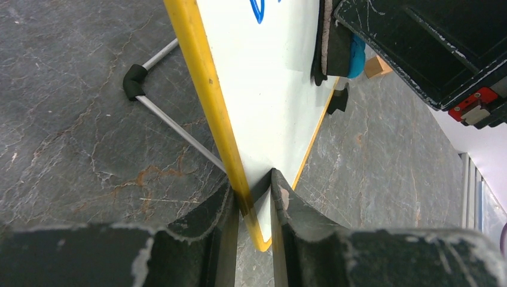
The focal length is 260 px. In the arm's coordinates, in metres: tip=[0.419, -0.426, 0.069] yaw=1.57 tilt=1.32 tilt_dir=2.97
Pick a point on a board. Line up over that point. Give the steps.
Board: pixel (247, 38)
Going straight down, the gripper lands at: (254, 176)
Error right in the image ≈ -0.044 m
Error up in the image ≈ 0.027 m
Image right, in the arm's axes = (cos(yaw), sin(yaw)) = (cos(1.57), sin(1.57)) = (0.001, 1.000)
Image up, in the arm's axes = (-sin(yaw), cos(yaw)) = (-1.000, 0.001)
Move = error right · image right + error up · image up = -0.044 · (0.001, 1.000) + 0.027 · (-1.000, 0.001) = (-0.027, -0.044) m
Target = tip + move = (0.419, -0.426) + (-0.027, -0.044) = (0.392, -0.470) m
Length of the move = √((-0.027)² + (-0.044)²) = 0.052 m
Lined up before the move (within 0.02 m)? 0.052 ≥ 0.02, so no
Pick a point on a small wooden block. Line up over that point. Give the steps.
Small wooden block: pixel (377, 68)
Going straight down, the gripper lands at: (254, 176)
Error right in the image ≈ 0.242 m
Error up in the image ≈ 0.208 m
Image right, in the arm's axes = (cos(yaw), sin(yaw)) = (cos(1.57), sin(1.57)) = (0.001, 1.000)
Image up, in the arm's axes = (-sin(yaw), cos(yaw)) = (-1.000, 0.001)
Move = error right · image right + error up · image up = 0.242 · (0.001, 1.000) + 0.208 · (-1.000, 0.001) = (-0.208, 0.242) m
Target = tip + move = (0.419, -0.426) + (-0.208, 0.242) = (0.211, -0.184) m
Length of the move = √((-0.208)² + 0.242²) = 0.319 m
Lined up before the move (within 0.02 m)? 0.319 ≥ 0.02, so no
